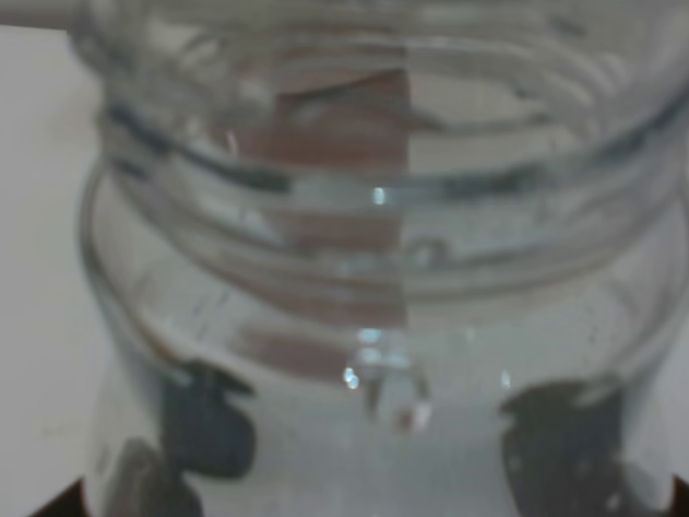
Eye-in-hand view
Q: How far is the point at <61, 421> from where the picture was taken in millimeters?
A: The distance from the camera to the point at <61, 421> comes out to 203 mm.
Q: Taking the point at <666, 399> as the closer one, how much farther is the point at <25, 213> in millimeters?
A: Measured from the camera, the point at <25, 213> sits behind the point at <666, 399> by 76 mm.
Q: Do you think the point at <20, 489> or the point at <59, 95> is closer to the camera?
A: In the depth comparison of the point at <20, 489> and the point at <59, 95>, the closer one is the point at <20, 489>.
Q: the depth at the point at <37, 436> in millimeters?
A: Relative to the camera, the point at <37, 436> sits at a depth of 200 mm.
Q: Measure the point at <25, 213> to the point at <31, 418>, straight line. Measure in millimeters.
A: Between the point at <25, 213> and the point at <31, 418>, the distance is 98 mm.
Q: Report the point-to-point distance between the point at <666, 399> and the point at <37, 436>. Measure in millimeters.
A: The real-world distance between the point at <666, 399> and the point at <37, 436> is approximately 185 mm.
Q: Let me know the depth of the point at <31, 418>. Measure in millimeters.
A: From where the picture was taken, the point at <31, 418> is about 205 mm away.
